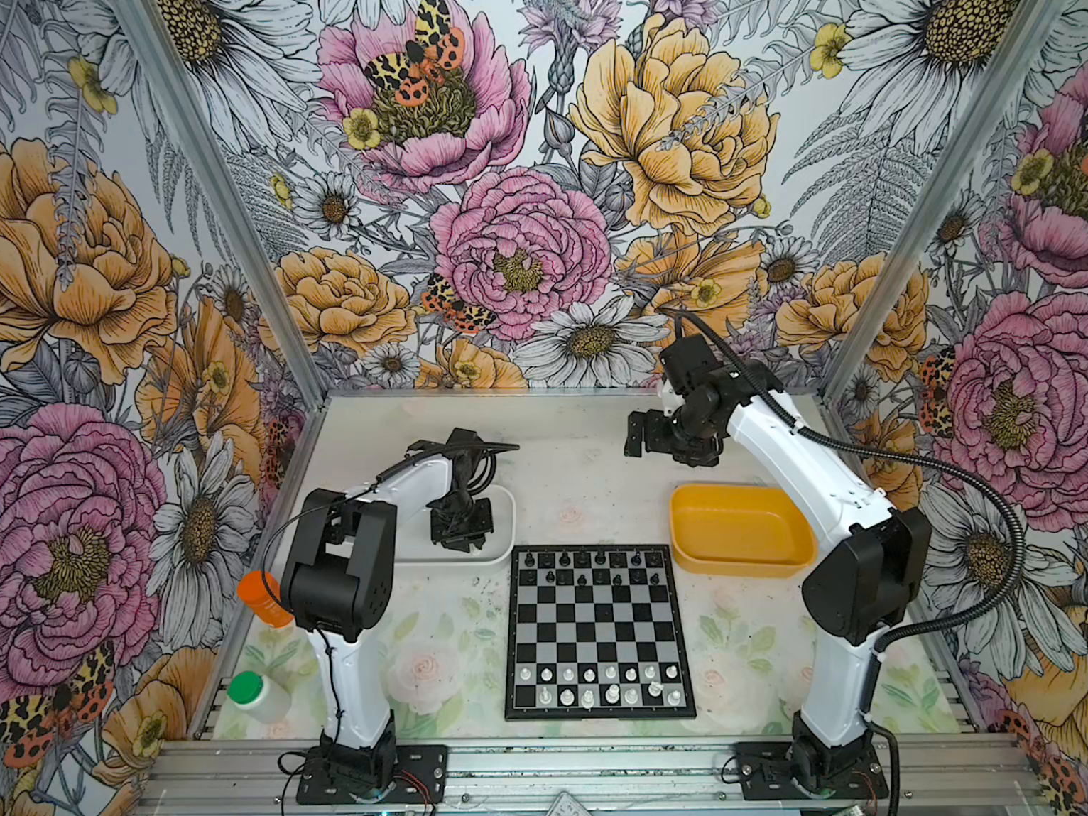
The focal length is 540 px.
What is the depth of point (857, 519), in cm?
50.7
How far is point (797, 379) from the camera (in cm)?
128.5
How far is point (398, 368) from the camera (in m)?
1.25
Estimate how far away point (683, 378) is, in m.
0.71
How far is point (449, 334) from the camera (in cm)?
116.8
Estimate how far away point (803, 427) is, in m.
0.56
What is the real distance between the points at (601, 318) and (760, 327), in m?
0.35
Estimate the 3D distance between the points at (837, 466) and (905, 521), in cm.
7.7
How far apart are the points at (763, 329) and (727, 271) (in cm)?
18.0
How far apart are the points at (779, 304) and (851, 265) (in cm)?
14.4
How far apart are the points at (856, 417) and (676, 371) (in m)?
0.71
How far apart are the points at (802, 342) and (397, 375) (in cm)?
92.2
